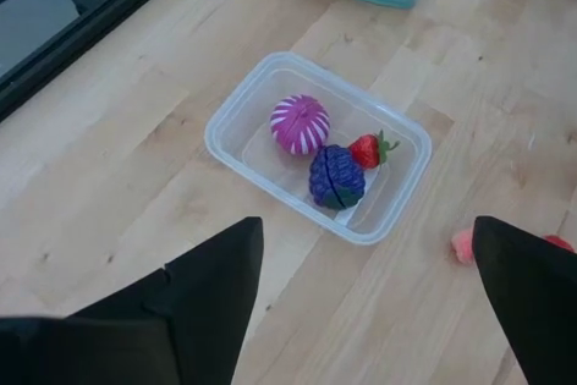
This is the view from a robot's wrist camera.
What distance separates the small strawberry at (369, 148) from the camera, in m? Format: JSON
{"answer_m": 0.361}
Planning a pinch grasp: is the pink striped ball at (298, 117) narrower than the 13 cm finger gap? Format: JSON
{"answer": true}
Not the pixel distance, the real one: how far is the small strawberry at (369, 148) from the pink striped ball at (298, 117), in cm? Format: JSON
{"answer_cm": 7.0}
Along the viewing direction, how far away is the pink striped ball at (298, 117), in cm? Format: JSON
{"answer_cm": 35.0}
